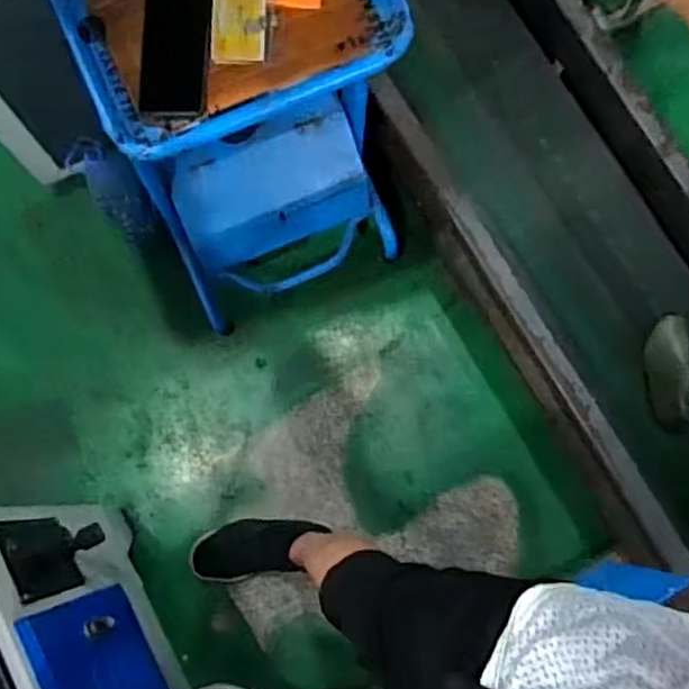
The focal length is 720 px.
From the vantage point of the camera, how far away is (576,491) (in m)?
1.271

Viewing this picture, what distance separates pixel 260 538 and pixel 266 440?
18.0cm

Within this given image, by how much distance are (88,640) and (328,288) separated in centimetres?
76.5

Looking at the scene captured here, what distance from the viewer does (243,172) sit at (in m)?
1.182

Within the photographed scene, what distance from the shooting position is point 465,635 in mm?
615

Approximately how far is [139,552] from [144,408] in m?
0.267

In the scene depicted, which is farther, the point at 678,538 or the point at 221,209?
the point at 221,209

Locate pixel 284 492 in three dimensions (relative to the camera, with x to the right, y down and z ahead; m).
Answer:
(-0.109, 0.271, 1.296)

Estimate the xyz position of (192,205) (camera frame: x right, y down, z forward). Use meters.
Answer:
(-0.255, -0.233, 1.211)

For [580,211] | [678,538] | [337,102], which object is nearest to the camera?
[678,538]

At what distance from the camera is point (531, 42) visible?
1.309 meters

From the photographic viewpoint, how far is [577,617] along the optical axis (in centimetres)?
55.8

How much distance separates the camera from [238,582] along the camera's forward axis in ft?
4.172

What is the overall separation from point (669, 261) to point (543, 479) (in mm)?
442

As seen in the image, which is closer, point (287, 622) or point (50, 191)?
point (287, 622)

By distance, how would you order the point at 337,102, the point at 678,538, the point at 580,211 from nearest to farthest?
the point at 678,538
the point at 337,102
the point at 580,211

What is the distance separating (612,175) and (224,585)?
3.298 ft

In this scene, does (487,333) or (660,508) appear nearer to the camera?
(660,508)

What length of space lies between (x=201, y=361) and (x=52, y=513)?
380 mm

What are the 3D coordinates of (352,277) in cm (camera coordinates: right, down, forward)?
(1.5, -12.9, 138.8)

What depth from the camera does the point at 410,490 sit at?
1.334 meters

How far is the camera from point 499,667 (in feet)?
1.862

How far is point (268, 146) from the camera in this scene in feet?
3.842
